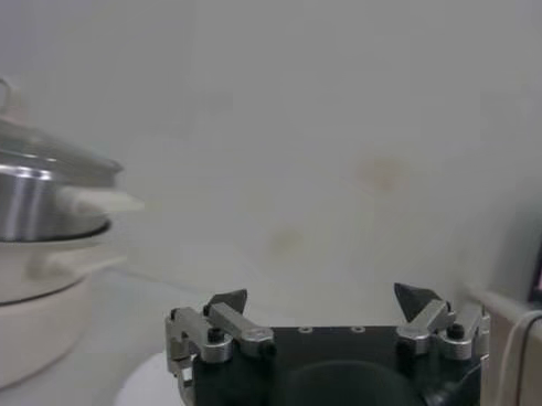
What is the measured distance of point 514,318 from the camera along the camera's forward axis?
54.8 cm

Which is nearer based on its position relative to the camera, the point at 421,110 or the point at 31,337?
the point at 31,337

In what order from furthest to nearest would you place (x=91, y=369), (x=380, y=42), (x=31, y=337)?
(x=380, y=42) → (x=91, y=369) → (x=31, y=337)

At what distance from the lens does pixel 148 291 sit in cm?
65.6

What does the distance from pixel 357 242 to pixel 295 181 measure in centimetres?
17.3

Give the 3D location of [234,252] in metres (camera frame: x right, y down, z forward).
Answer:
(-0.069, 0.095, 0.713)

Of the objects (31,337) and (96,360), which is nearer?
(31,337)

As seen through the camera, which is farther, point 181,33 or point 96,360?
point 181,33

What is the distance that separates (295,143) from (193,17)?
0.29 meters

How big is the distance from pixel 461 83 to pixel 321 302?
1.704 feet

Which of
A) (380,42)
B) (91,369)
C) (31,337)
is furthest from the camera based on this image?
(380,42)

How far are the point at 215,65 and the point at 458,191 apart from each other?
535mm

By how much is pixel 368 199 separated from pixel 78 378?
0.54 m

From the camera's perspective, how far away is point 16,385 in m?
0.37

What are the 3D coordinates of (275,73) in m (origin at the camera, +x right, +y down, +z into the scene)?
(0.010, -0.243, 0.689)

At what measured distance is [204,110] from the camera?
2.281 ft

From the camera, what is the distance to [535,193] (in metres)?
0.71

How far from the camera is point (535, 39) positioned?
682mm

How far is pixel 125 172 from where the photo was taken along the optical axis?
70.3 cm

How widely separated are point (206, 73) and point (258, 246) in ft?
1.11

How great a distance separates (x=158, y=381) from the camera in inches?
15.58

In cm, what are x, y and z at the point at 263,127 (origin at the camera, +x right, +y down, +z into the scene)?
(-1.3, -14.3, 69.6)

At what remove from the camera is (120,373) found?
41.9 centimetres
